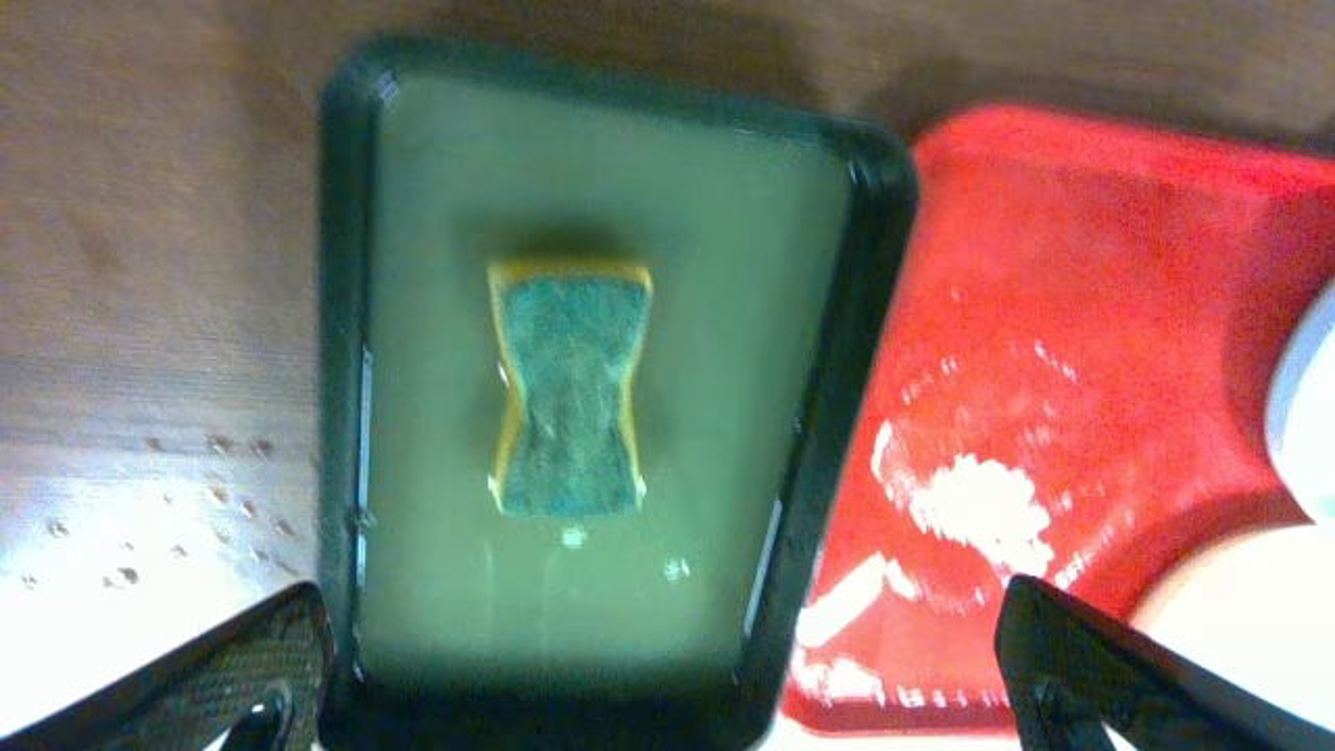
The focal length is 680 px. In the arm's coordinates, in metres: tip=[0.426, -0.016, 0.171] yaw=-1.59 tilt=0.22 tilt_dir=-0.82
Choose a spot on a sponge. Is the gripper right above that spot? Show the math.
Sponge: at (568, 305)
Going straight down, the gripper lands at: (598, 342)
Offset right in the image ≈ -0.010 m
Offset up in the image ≈ 0.014 m
Image right, in the arm's axes = (cos(yaw), sin(yaw)) = (cos(-1.59), sin(-1.59)) = (-0.019, -1.000)
Image up, in the arm's axes = (-sin(yaw), cos(yaw)) = (1.000, -0.019)
Move = offset right × image right + offset up × image up = -0.010 × (-0.019, -1.000) + 0.014 × (1.000, -0.019) = (0.014, 0.010) m
Goal = tip + move = (0.426, -0.016) + (0.014, 0.010) = (0.440, -0.006) m
Length of the move = √(0.014² + 0.010²) = 0.017 m
Lined up (within 0.02 m)? 0.017 < 0.02, so yes
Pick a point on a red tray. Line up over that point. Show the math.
Red tray: at (1119, 263)
Going straight down, the gripper lands at: (598, 342)
Offset right in the image ≈ 0.229 m
Offset up in the image ≈ 0.022 m
Image right, in the arm's axes = (cos(yaw), sin(yaw)) = (cos(-1.59), sin(-1.59)) = (-0.019, -1.000)
Image up, in the arm's axes = (-sin(yaw), cos(yaw)) = (1.000, -0.019)
Move = offset right × image right + offset up × image up = 0.229 × (-0.019, -1.000) + 0.022 × (1.000, -0.019) = (0.018, -0.229) m
Goal = tip + move = (0.426, -0.016) + (0.018, -0.229) = (0.444, -0.245) m
Length of the move = √(0.018² + (-0.229)²) = 0.230 m
Already lined up (within 0.02 m)? 0.230 ≥ 0.02, so no
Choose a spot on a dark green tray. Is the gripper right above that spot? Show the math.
Dark green tray: at (372, 718)
Going straight down, the gripper lands at: (598, 342)
Offset right in the image ≈ -0.099 m
Offset up in the image ≈ -0.168 m
Image right, in the arm's axes = (cos(yaw), sin(yaw)) = (cos(-1.59), sin(-1.59)) = (-0.019, -1.000)
Image up, in the arm's axes = (-sin(yaw), cos(yaw)) = (1.000, -0.019)
Move = offset right × image right + offset up × image up = -0.099 × (-0.019, -1.000) + (-0.168) × (1.000, -0.019) = (-0.166, 0.102) m
Goal = tip + move = (0.426, -0.016) + (-0.166, 0.102) = (0.260, 0.086) m
Length of the move = √((-0.166)² + 0.102²) = 0.195 m
Lined up (within 0.02 m)? 0.195 ≥ 0.02, so no
